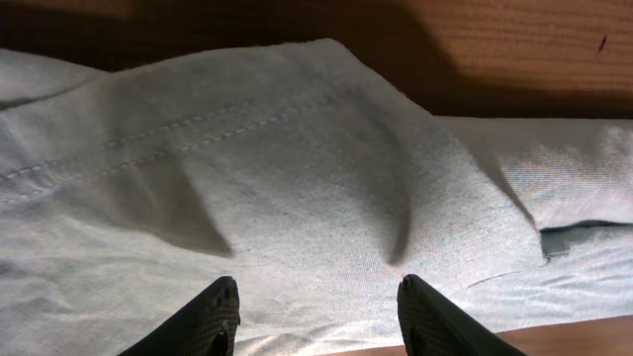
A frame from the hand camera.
Q1. How far does the hand have to reach forward to get level with the garment located at column 244, row 163?
A1. 2.6 centimeters

Q2. The garment located at column 244, row 163 sideways from the fingers: how far?
A2. left 2.4 centimeters

